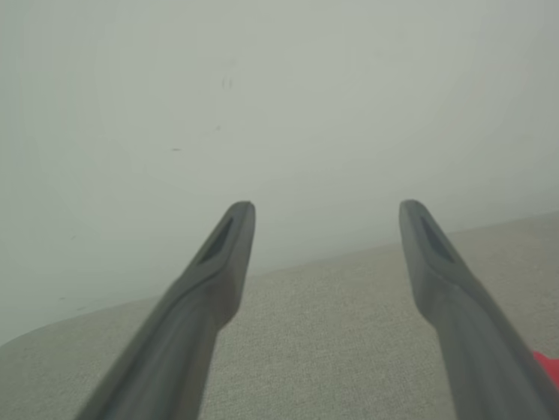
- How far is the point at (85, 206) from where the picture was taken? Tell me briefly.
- 68.0 cm or so.
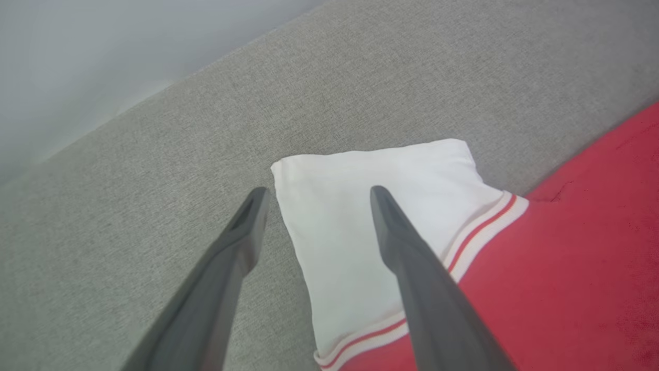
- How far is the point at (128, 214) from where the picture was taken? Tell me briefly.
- 19.0 cm or so.
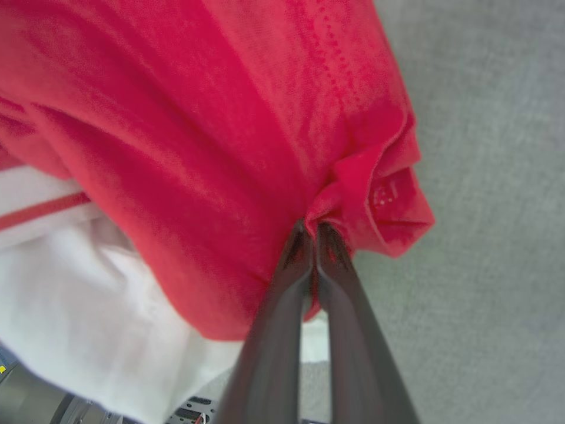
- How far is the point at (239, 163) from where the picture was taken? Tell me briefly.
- 10.0 cm or so.
